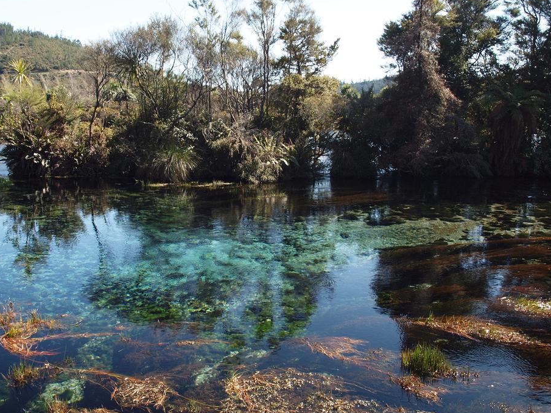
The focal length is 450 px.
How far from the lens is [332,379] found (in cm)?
649

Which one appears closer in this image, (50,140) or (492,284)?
(492,284)

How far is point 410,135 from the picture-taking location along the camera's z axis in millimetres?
26139

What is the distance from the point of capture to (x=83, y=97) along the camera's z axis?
105 feet

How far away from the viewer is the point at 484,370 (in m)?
6.68

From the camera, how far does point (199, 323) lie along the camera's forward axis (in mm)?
8371

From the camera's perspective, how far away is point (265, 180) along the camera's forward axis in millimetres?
25439

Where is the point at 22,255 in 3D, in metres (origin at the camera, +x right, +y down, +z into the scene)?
(-6.97, 1.35, 12.26)

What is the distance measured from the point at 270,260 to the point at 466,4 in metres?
26.8

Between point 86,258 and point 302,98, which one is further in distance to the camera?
point 302,98

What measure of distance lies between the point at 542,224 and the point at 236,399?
13.4 metres

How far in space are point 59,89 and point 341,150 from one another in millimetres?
20969

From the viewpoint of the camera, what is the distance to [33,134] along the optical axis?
25297mm

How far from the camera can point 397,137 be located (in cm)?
2643

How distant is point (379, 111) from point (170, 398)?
23.1m

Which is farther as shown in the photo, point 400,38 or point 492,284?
point 400,38

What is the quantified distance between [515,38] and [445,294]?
76.9 ft

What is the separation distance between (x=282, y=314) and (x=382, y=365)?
2481mm

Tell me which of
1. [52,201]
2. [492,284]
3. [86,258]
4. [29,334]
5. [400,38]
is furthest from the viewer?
[400,38]

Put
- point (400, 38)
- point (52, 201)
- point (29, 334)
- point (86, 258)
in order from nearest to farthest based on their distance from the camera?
point (29, 334)
point (86, 258)
point (52, 201)
point (400, 38)

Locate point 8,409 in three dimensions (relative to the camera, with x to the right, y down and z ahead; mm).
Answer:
(-3418, 2599, 5791)

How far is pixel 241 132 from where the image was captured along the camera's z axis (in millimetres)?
24826

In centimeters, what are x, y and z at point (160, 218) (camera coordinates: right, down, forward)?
(-429, 44, 1673)
